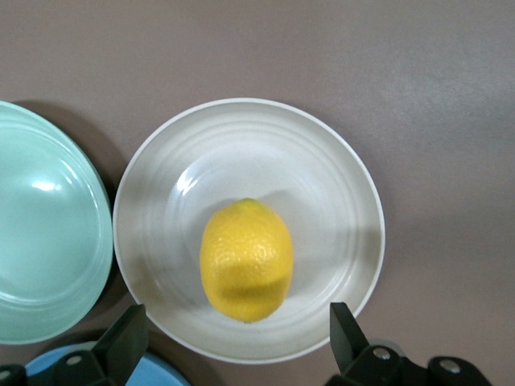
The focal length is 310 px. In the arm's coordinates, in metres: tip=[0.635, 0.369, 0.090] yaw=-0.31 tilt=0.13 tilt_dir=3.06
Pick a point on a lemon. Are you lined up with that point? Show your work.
Lemon: at (247, 259)
Going straight down, the gripper lands at: (246, 288)
Gap right in the image: about 0.001 m
Gap up in the image: about 0.018 m
Image right, in the arm's axes = (cos(yaw), sin(yaw)) = (cos(-0.31), sin(-0.31)) = (0.952, -0.305)
Image up, in the arm's axes = (-sin(yaw), cos(yaw)) = (0.305, 0.952)
Move = gap right * image right + gap up * image up = 0.001 * (0.952, -0.305) + 0.018 * (0.305, 0.952) = (0.006, 0.017) m
Target = tip + move = (0.635, 0.369) + (0.006, 0.017) = (0.641, 0.386) m
Distance to move = sqrt(0.006^2 + 0.017^2) = 0.018 m
Lined up (within 0.02 m)? 0.018 < 0.02, so yes
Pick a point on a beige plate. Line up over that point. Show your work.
Beige plate: at (242, 112)
Going straight down, the gripper lands at: (246, 288)
Gap right in the image: about -0.008 m
Gap up in the image: about 0.108 m
Image right, in the arm's axes = (cos(yaw), sin(yaw)) = (cos(-0.31), sin(-0.31)) = (0.952, -0.305)
Image up, in the arm's axes = (-sin(yaw), cos(yaw)) = (0.305, 0.952)
Move = gap right * image right + gap up * image up = -0.008 * (0.952, -0.305) + 0.108 * (0.305, 0.952) = (0.025, 0.105) m
Target = tip + move = (0.635, 0.369) + (0.025, 0.105) = (0.660, 0.474) m
Distance to move = sqrt(0.025^2 + 0.105^2) = 0.108 m
Lined up already (within 0.02 m)? 0.108 >= 0.02, so no
